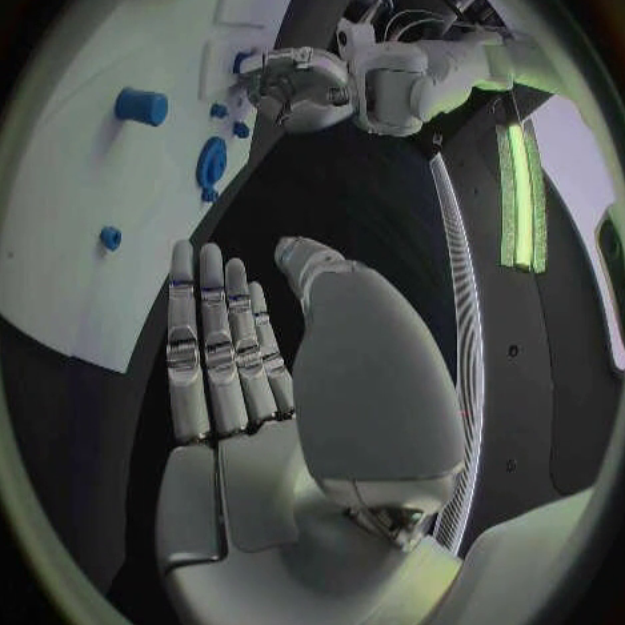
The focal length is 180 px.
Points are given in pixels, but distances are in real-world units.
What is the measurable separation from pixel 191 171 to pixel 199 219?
0.282 ft

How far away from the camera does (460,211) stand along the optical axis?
1.543 m

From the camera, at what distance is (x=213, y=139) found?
0.173 m

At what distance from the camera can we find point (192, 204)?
206 mm

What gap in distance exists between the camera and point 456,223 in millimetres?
1558

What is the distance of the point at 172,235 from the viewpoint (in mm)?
187

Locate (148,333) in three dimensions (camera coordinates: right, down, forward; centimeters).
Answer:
(-24.9, 2.6, 20.5)

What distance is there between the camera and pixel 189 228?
0.227m

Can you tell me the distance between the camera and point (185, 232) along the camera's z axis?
21.9cm

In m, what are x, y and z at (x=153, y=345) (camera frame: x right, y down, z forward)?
(-0.266, 0.045, 0.230)

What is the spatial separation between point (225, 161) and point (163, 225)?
11.9 centimetres

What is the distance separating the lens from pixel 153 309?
0.204m

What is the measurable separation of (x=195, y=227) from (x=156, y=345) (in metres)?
0.177

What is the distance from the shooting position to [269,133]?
15.10 inches

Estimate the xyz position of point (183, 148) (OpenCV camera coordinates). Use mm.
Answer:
(-140, -143, 133)
